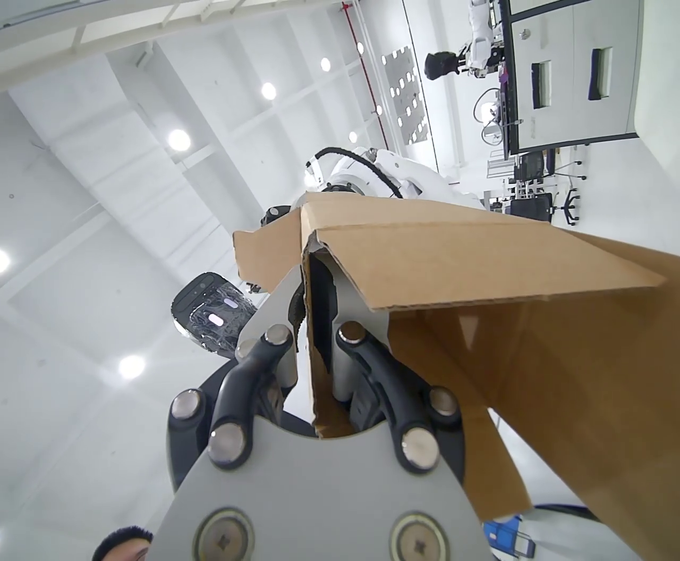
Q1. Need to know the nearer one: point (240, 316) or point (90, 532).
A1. Point (240, 316), by the look of it.

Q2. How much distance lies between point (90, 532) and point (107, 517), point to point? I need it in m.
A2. roughly 0.22 m

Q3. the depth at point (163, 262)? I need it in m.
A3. About 2.53 m from the camera.

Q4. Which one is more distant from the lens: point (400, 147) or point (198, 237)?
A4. Point (400, 147), it's more distant.

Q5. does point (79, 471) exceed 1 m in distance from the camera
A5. Yep

